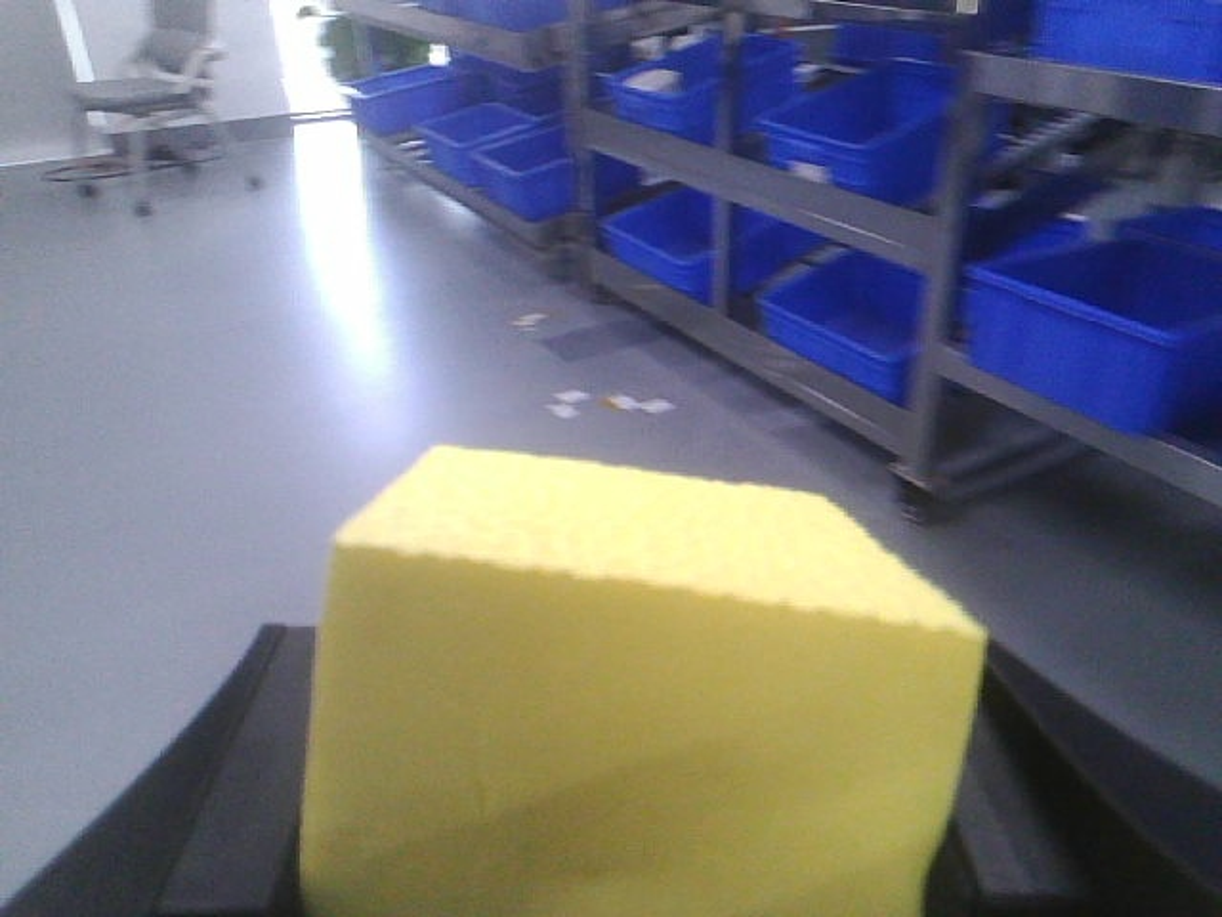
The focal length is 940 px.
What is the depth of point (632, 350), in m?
2.620
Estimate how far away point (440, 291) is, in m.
3.044
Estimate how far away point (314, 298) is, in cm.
301.9
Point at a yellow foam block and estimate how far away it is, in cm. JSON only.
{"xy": [617, 692], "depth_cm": 7.8}
